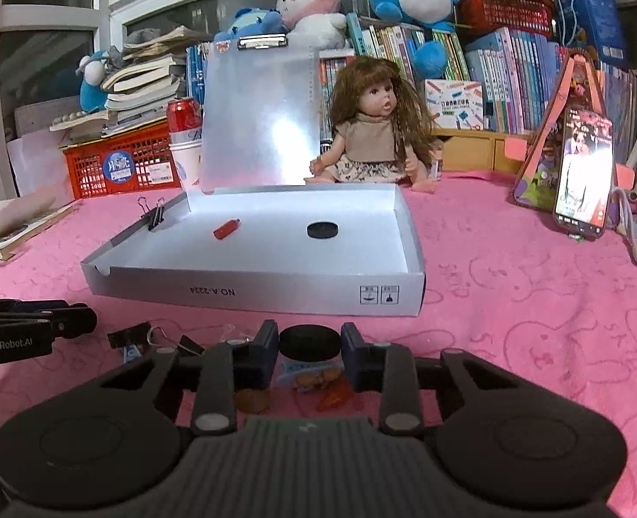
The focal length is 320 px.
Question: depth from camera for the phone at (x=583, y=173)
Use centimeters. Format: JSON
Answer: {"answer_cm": 30.0}

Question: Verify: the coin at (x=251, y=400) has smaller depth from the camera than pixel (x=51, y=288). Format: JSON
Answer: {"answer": true}

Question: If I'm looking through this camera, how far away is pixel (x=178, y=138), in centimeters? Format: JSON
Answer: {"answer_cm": 53.4}

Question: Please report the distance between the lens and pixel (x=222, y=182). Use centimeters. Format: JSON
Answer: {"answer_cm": 56.4}

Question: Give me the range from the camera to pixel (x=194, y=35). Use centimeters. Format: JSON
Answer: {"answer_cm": 51.9}

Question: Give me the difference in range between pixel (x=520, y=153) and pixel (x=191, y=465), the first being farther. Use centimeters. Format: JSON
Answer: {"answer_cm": 37.4}

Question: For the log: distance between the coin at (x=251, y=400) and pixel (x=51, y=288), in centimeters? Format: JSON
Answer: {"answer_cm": 29.4}

